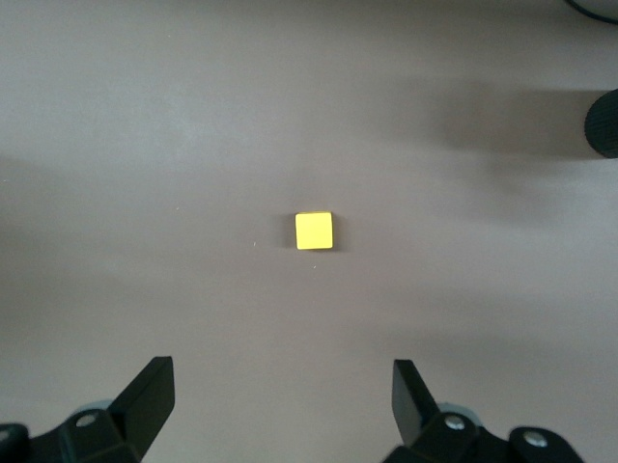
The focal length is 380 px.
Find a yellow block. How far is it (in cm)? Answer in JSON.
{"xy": [314, 226], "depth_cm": 52.2}
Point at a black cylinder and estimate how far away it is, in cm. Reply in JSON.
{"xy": [602, 120], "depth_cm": 49.1}
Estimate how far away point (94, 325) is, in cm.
60.6
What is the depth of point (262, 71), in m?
0.55
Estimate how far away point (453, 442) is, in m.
0.10
